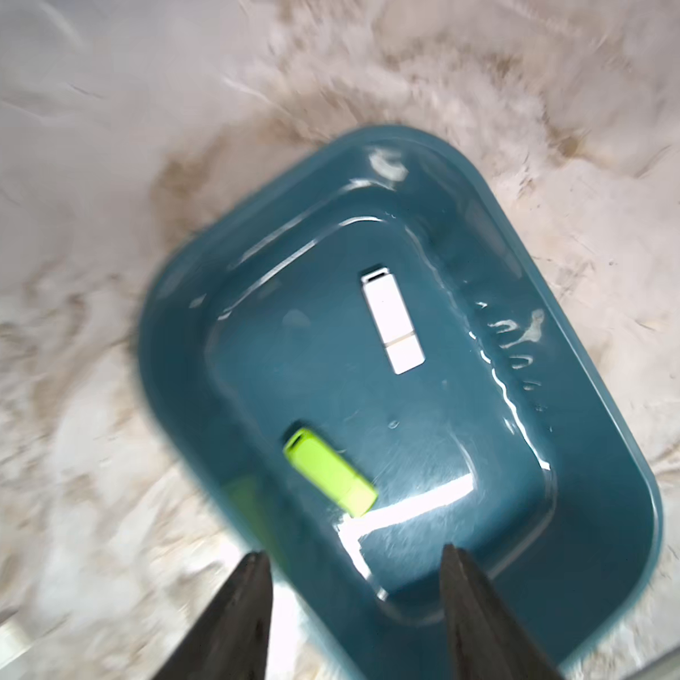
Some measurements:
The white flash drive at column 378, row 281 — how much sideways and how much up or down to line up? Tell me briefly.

Adjust 10 mm right and 24 mm up.

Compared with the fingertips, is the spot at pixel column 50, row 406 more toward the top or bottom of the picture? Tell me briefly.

The spot at pixel column 50, row 406 is closer to the top edge than the fingertips.

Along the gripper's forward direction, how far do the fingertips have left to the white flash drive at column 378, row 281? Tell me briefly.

The white flash drive at column 378, row 281: 143 mm.

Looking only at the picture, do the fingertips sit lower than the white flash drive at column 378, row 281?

Yes.

